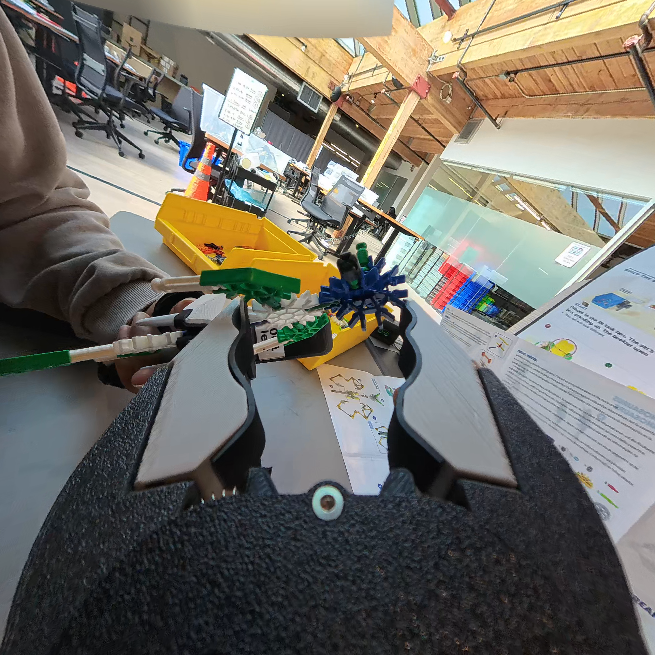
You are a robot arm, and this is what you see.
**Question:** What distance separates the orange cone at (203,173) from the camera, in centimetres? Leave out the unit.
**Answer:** 237.8

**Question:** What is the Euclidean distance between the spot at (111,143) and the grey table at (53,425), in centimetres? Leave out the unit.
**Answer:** 462.6

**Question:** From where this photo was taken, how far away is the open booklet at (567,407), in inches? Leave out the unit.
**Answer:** 12.3

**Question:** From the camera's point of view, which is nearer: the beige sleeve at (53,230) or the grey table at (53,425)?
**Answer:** grey table

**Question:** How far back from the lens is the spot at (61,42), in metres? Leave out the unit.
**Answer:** 2.892

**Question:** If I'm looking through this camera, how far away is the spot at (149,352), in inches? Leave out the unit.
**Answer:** 6.0

